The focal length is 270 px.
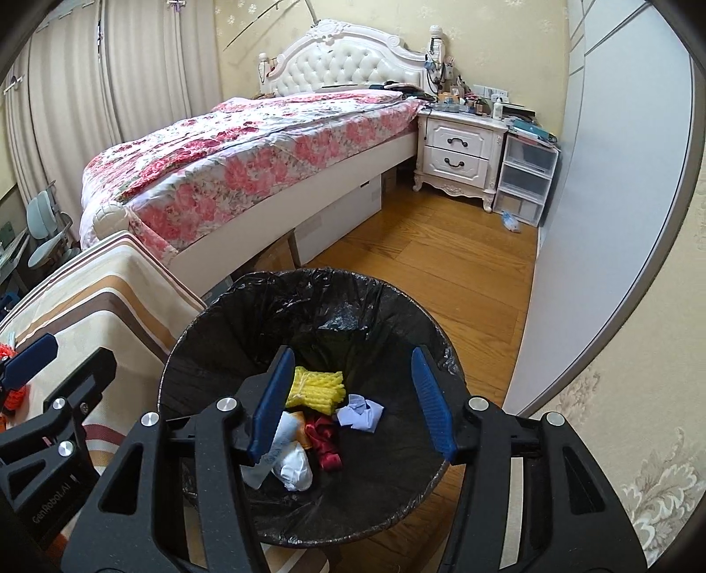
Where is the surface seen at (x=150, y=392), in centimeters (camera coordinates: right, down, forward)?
(-19.7, 10.4, 19.3)

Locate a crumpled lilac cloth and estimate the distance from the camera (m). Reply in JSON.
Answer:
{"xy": [362, 412], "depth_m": 0.260}

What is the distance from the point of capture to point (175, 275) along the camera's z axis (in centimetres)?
62.8

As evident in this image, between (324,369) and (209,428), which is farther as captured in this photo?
(324,369)

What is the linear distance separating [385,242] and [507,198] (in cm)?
83.9

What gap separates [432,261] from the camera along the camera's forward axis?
1177 mm

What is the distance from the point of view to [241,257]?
0.82 metres

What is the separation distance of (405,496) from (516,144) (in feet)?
5.41

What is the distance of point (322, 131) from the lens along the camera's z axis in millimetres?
869

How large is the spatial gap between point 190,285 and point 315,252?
622 mm

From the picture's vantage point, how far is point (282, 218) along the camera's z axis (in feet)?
2.98

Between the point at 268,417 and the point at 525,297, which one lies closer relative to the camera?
the point at 268,417

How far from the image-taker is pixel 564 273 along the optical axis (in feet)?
1.92

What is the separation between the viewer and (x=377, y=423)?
248mm

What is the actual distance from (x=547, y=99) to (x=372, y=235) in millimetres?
1510

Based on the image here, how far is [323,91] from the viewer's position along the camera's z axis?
1578 mm

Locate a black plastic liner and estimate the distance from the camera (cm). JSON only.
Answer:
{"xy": [265, 309], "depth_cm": 29.3}

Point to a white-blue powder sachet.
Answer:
(276,445)

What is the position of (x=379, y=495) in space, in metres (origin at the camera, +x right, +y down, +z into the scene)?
(0.019, 0.161, 0.161)

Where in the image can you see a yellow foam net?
(316, 388)

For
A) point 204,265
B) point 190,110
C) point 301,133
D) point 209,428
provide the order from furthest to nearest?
point 190,110, point 301,133, point 204,265, point 209,428
